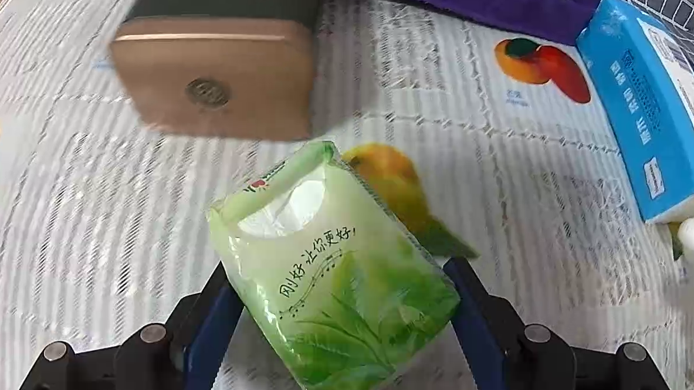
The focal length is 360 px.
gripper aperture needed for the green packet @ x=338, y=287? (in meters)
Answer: 0.050 m
